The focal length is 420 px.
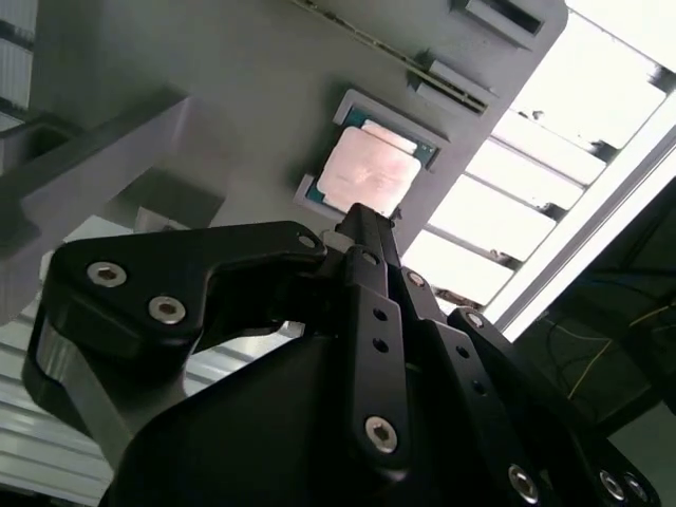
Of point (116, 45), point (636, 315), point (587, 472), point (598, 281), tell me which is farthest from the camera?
point (636, 315)

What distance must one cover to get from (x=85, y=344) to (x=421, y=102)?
18.3 centimetres

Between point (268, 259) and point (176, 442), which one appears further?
point (268, 259)

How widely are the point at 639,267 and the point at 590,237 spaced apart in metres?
1.144

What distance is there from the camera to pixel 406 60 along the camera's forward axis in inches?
6.91

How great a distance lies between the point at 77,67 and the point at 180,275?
0.608ft

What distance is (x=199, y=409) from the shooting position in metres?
0.062

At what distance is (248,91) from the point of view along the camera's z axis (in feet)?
0.677

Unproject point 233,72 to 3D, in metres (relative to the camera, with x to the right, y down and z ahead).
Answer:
(-0.050, -0.087, 0.202)

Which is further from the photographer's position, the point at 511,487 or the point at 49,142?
the point at 49,142

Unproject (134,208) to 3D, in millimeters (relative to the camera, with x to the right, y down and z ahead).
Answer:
(-120, -25, 246)

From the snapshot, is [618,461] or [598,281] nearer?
[618,461]

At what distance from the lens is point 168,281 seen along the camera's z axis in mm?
77

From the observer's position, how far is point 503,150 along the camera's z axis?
0.223 metres

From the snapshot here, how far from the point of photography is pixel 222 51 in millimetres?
198

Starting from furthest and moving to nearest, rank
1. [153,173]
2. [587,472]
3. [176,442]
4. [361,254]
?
[153,173], [361,254], [587,472], [176,442]

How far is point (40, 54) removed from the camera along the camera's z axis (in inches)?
7.98

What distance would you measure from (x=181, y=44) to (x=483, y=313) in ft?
0.781

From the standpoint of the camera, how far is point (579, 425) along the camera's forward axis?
0.297 feet

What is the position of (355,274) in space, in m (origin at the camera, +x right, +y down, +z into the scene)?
(0.005, 0.006, 0.108)

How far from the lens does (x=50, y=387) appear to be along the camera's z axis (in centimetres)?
7.6

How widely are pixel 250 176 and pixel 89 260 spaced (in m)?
0.163

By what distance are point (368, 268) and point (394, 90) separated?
0.123m
